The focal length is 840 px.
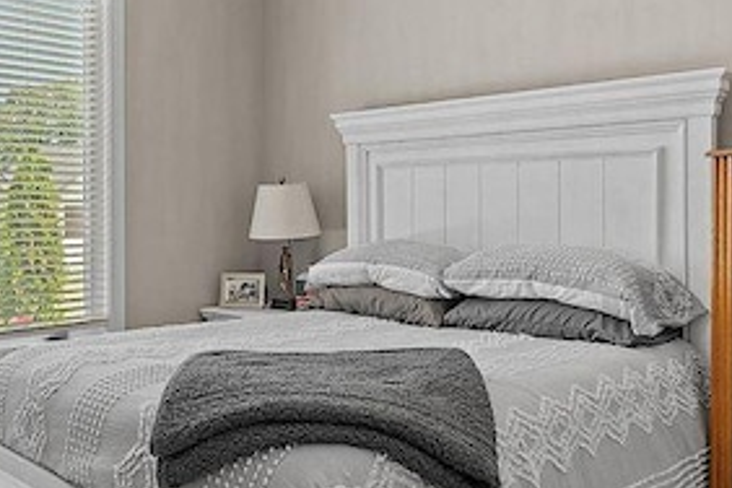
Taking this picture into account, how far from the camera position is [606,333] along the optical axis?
2887 mm

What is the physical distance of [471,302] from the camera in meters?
3.19

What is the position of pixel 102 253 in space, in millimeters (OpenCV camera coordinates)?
(-1283, 45, 3897)

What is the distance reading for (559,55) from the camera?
3577mm

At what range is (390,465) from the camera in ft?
5.41

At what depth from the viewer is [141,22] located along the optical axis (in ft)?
13.2

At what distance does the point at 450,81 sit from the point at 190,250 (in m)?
1.54

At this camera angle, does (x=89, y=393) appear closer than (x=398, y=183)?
Yes

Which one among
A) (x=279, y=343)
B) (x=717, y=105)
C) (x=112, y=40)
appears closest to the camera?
(x=279, y=343)

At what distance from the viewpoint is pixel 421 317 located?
3.20 metres

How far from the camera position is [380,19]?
4136 millimetres

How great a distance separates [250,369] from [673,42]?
2163 mm

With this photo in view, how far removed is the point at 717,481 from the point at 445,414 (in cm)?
140

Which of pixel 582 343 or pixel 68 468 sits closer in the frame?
pixel 68 468

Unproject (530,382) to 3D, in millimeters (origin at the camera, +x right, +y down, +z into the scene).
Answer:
(399, 354, 2262)

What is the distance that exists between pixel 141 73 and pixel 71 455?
249 cm

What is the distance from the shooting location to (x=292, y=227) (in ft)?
13.5

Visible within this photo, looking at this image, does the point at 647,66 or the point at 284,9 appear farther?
the point at 284,9

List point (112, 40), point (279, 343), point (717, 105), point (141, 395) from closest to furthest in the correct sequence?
1. point (141, 395)
2. point (279, 343)
3. point (717, 105)
4. point (112, 40)

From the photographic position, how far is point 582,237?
3432 mm

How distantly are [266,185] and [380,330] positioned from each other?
1630mm

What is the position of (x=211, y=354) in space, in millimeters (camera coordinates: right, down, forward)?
(-422, 298, 2217)

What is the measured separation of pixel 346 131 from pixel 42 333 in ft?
5.73
